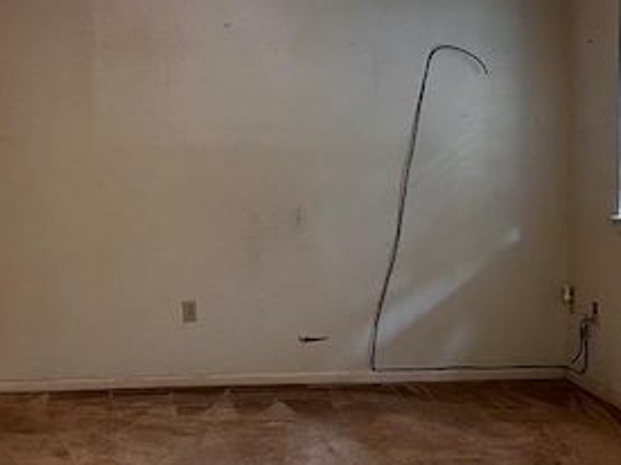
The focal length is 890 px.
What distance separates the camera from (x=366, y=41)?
15.4ft

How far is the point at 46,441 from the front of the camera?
12.1 ft

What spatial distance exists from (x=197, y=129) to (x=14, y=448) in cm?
186

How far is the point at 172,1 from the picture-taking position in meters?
4.53

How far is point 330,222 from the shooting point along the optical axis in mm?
4739

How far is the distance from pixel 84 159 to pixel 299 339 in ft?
4.82

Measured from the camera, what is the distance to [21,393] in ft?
14.7

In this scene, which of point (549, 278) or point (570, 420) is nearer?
point (570, 420)

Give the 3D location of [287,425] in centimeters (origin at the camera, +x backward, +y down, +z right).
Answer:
(-399, 86, -11)

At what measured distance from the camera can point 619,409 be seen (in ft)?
14.1

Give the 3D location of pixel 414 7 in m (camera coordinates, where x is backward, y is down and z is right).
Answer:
(-4.72, -1.15, 0.52)

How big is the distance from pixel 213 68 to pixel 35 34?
3.04 ft

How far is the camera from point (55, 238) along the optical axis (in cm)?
451

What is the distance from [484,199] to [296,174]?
0.99 metres

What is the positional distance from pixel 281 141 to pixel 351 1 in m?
0.79

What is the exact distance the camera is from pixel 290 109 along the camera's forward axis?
4665 mm

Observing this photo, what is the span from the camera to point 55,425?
3947 millimetres

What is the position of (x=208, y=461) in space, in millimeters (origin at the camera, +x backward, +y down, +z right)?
(-3487, 901, -402)

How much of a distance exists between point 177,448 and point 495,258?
2.08m
